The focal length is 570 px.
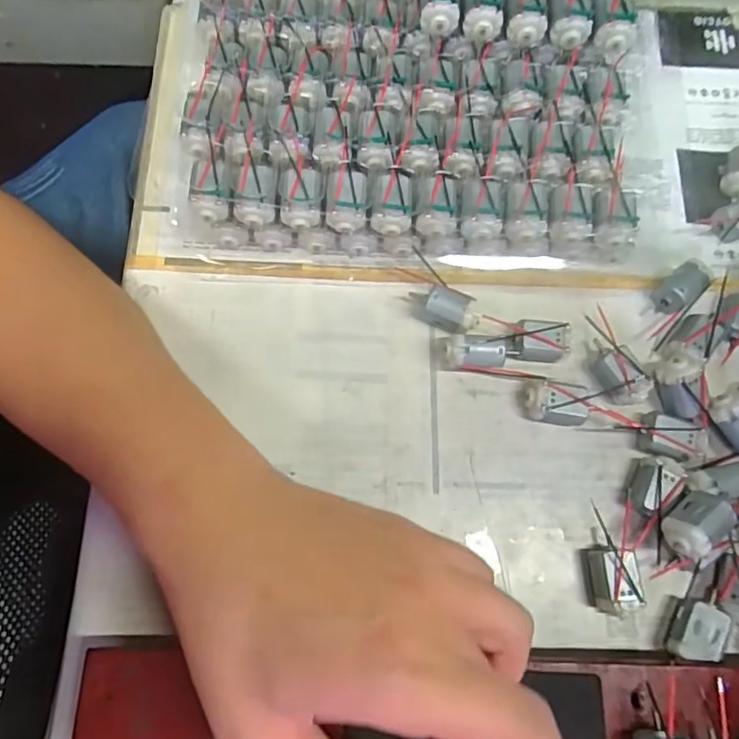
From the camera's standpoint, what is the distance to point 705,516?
250 millimetres

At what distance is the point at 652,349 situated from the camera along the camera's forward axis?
299 mm

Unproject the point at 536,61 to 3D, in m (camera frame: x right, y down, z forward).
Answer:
(0.086, -0.159, 0.294)

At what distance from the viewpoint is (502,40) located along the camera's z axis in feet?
0.954

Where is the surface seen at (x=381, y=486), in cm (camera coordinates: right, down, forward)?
(0.5, 5.4, 27.0)

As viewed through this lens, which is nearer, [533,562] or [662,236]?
[533,562]

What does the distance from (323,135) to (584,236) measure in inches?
5.41

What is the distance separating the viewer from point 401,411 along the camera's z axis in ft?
0.929

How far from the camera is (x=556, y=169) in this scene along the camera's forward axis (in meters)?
0.288

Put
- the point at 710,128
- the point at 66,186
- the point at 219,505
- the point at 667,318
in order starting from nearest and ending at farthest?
the point at 219,505, the point at 667,318, the point at 710,128, the point at 66,186

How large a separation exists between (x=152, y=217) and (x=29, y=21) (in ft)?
0.622

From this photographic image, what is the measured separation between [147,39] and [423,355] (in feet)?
0.938

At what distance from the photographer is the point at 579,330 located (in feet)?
0.986

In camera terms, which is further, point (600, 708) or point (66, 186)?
point (66, 186)

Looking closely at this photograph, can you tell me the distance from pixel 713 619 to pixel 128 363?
0.267m

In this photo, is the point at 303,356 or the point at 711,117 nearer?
the point at 303,356

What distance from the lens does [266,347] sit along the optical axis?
282 millimetres

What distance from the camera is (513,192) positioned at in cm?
27.8

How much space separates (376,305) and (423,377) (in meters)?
0.044

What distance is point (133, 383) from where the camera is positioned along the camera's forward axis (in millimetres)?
220

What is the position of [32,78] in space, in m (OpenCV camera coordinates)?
(-0.245, -0.212, 0.397)

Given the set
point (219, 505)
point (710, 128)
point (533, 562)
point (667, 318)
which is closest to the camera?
point (219, 505)

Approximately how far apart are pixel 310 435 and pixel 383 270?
0.309 feet
